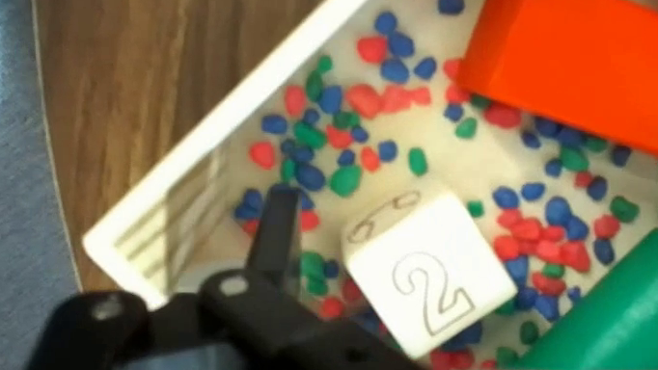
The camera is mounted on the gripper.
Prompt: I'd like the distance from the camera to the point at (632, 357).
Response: ~17.5 cm

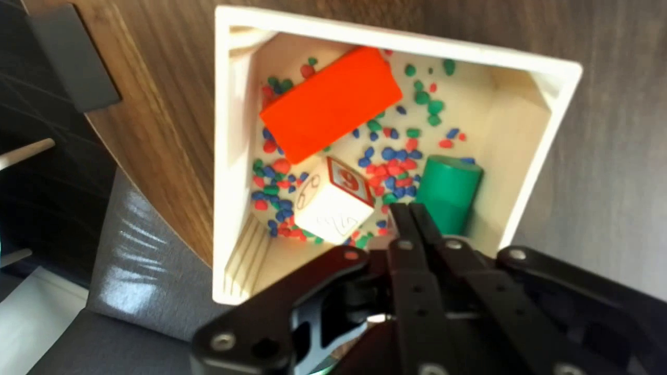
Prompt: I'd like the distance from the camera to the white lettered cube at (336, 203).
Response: ~19.7 cm

